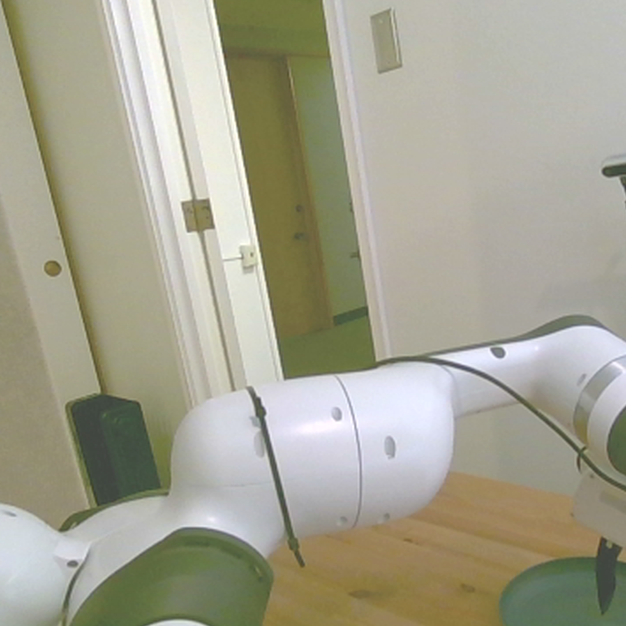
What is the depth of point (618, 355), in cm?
57.5
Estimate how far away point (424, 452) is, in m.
0.448
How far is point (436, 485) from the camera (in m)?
0.465
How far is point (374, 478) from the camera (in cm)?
43.3
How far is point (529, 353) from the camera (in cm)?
61.8
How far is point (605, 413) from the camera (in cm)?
54.5
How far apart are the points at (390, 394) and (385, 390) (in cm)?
0.4
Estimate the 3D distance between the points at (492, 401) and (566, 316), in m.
0.111
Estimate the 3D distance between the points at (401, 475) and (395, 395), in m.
0.052
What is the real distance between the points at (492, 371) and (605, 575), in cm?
28.7
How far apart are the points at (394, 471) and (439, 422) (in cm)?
4.9
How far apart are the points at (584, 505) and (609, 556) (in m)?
0.061
